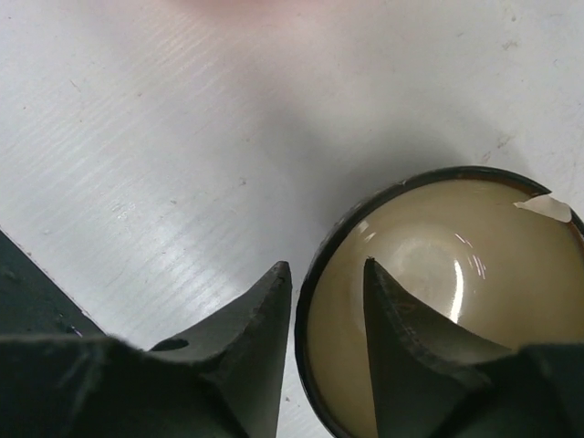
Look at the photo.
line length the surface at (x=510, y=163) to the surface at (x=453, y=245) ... 5.5 centimeters
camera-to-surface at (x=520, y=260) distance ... 14.6 centimeters
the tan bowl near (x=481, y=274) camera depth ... 16.1 centimeters
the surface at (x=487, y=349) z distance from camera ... 6.6 centimeters
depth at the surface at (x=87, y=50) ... 16.8 centimeters
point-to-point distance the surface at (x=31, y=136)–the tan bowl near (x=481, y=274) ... 19.7 centimeters
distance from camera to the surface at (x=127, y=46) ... 16.8 centimeters
